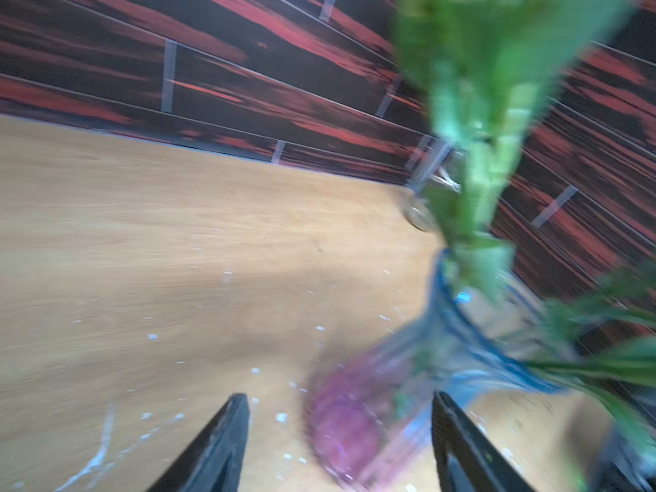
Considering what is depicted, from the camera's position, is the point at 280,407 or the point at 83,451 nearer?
the point at 83,451

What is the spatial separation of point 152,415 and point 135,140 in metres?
0.42

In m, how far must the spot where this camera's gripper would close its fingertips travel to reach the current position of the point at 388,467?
0.22

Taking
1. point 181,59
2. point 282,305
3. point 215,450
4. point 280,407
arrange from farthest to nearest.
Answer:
point 181,59
point 282,305
point 280,407
point 215,450

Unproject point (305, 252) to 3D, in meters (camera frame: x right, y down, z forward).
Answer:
(-0.037, 0.011, 0.466)

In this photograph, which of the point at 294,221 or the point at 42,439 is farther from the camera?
the point at 294,221

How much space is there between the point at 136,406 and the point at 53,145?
374mm

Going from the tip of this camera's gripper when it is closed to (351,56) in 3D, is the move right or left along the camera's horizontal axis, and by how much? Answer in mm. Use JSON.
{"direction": "right", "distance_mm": 46}

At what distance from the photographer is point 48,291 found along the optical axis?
0.881 ft

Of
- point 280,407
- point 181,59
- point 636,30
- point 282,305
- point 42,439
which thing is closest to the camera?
point 42,439

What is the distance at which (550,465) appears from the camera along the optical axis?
37.9cm

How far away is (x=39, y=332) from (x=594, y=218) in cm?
91.9

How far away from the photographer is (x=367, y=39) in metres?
0.56

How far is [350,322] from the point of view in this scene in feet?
1.32

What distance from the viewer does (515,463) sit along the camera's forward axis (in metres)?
0.36

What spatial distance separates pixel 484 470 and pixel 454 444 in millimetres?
13

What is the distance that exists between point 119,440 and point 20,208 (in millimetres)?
271

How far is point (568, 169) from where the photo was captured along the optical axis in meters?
0.63

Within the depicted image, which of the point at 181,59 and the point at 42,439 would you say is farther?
the point at 181,59

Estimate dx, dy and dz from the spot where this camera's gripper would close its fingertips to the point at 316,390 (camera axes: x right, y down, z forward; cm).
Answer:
(-1.5, 10.1, 21.6)

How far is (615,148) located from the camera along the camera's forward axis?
1.870 ft

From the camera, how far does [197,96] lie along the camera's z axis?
1.616ft

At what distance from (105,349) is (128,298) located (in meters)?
0.05

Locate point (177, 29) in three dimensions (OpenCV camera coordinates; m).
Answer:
(-0.225, -0.303, 0.419)

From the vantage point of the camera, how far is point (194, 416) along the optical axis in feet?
0.81

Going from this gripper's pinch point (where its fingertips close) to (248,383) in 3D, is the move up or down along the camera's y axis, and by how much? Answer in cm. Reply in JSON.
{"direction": "down", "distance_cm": 8.3}

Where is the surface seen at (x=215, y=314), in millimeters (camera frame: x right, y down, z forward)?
(-130, 75, 322)
